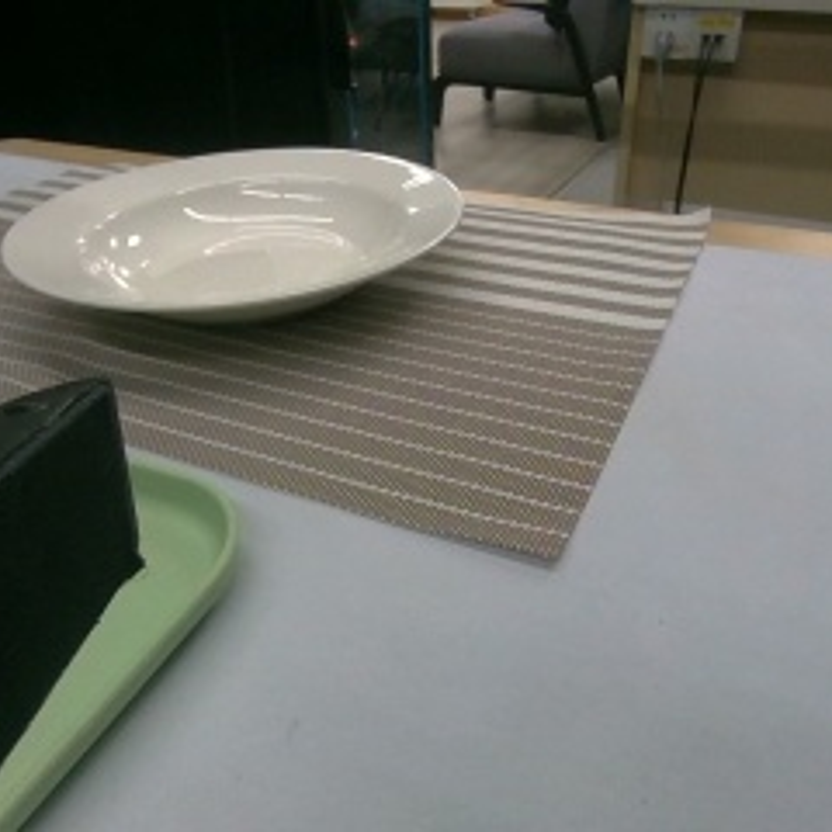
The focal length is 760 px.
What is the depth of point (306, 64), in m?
1.465
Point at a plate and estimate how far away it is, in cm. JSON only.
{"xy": [237, 223], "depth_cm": 41.6}
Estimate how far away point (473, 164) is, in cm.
302.4
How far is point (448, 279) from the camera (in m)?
0.377
